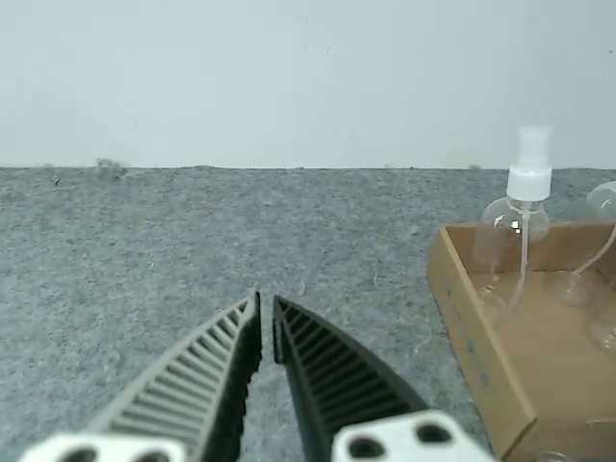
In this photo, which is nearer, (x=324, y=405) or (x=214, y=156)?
(x=324, y=405)

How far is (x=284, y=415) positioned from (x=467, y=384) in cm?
11.1

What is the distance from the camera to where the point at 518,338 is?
29.5cm

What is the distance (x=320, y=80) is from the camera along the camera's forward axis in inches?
15.94

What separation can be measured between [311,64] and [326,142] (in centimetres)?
7.7

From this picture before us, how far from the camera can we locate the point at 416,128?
0.431 metres

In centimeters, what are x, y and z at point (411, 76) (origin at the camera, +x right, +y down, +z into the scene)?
(9.7, -14.5, 40.1)

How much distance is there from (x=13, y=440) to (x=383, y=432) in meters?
0.247

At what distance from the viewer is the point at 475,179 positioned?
42.6 cm

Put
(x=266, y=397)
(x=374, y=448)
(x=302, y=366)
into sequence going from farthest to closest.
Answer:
(x=266, y=397) > (x=302, y=366) > (x=374, y=448)

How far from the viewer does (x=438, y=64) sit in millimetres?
395

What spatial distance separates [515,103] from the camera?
1.358 ft

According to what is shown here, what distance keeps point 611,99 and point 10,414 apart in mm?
535

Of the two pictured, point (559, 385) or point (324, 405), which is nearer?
point (324, 405)

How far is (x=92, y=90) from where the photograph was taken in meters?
0.419

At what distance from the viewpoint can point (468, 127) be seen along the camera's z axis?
1.410 ft

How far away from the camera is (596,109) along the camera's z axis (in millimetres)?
415

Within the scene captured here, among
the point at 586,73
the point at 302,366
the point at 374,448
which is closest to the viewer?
the point at 374,448

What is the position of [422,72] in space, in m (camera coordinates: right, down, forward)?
(0.106, -0.148, 0.399)

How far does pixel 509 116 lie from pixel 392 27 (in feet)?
0.479

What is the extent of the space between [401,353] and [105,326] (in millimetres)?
195

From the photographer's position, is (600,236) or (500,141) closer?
(600,236)

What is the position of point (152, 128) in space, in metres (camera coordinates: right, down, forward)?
(-0.156, -0.107, 0.440)
